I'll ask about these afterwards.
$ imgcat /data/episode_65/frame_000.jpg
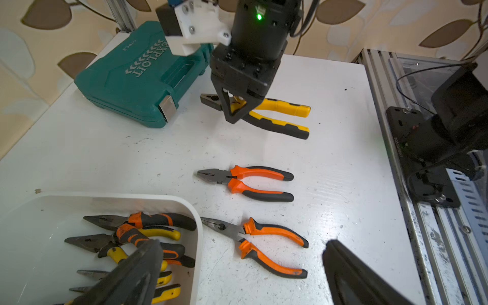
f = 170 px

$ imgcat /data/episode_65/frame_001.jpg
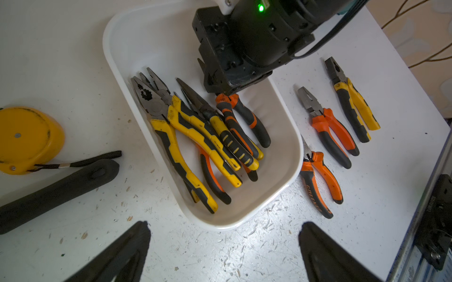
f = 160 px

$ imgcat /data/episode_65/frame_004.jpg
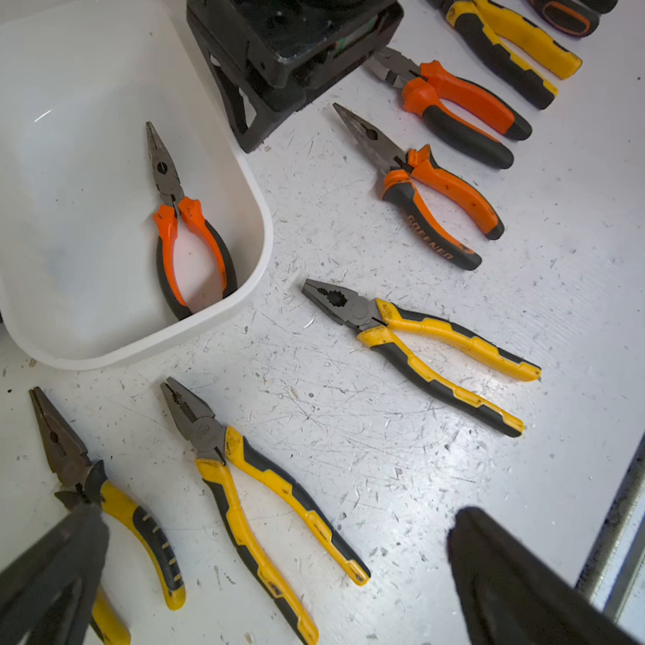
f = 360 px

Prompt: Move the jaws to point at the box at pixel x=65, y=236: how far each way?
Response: left 6.6 inches, then up 0.6 inches

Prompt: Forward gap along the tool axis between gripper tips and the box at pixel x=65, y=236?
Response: 8.6 inches

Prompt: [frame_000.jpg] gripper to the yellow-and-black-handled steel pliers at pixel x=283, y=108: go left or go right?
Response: right

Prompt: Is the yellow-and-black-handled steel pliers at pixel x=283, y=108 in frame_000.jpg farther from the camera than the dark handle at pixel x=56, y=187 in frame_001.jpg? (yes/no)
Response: yes

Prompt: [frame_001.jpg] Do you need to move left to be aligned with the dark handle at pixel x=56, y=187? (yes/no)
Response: yes

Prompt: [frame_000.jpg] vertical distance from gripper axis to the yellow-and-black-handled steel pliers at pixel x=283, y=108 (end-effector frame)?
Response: up 1.1 inches

